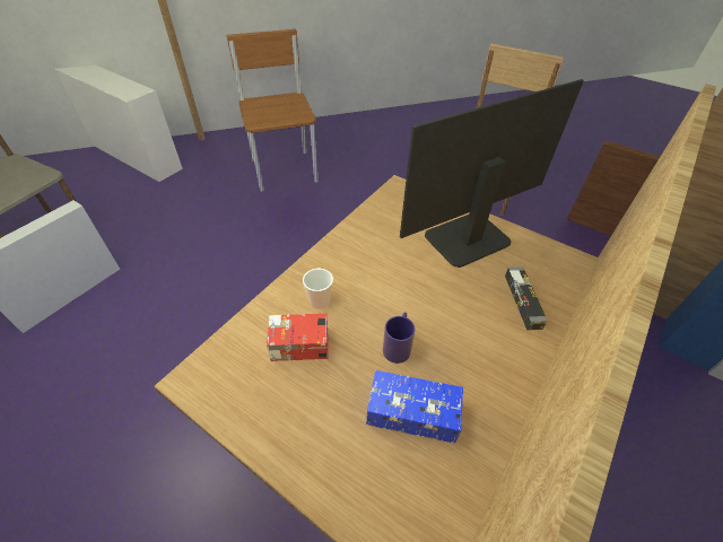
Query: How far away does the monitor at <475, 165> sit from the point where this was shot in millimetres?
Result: 1040mm.
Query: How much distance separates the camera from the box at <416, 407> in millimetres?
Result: 832mm.
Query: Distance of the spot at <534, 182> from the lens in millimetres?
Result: 1233mm.
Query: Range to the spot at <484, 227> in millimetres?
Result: 1207mm.
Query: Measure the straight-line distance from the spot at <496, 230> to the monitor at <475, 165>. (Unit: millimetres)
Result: 305mm.
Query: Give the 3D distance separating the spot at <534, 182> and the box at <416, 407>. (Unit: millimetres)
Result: 778mm.
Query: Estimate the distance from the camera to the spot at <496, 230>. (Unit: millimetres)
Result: 1277mm.
